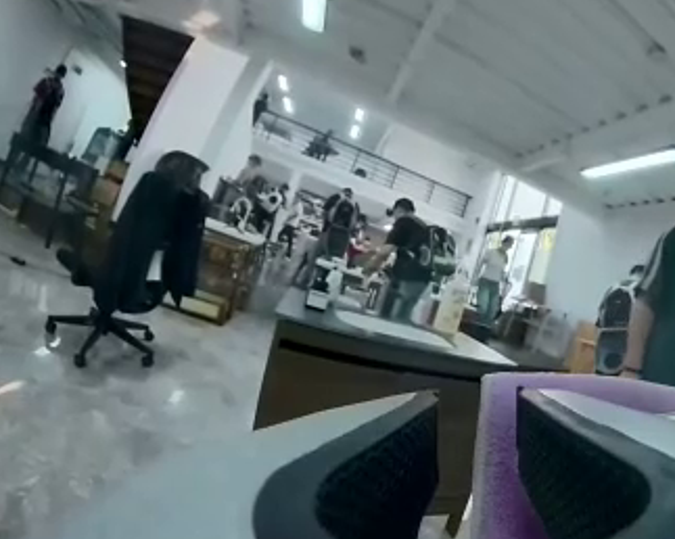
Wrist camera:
<question>How far away from the viewer does point (207, 431) sit? Answer in a sentence.</question>
<answer>I'd estimate 1.48 meters.</answer>
<question>What is the distance between the camera and point (588, 235)? Tell me briefly.</question>
<answer>Around 3.85 meters.</answer>
<question>So how far away from us is point (659, 78) in this picture? Tell me briefly.</question>
<answer>1.22 meters or so.</answer>
<question>How distant is point (594, 120) from point (659, 78)? Answer in a sentence.</question>
<answer>That's roughly 0.88 meters.</answer>
<question>Camera-to-point (253, 69) range? Answer in a sentence.</question>
<answer>The camera is 3.31 meters from point (253, 69).</answer>
<question>Tell me the distance from the viewpoint to point (594, 120). Tell me briefly.</question>
<answer>Maybe 2.10 meters.</answer>
<question>Is the camera closer to point (642, 103) than to point (270, 24)?</question>
<answer>Yes.</answer>
<question>How far is point (588, 235) from point (207, 431)? Tell me briefly.</question>
<answer>Around 5.19 meters, point to point.</answer>
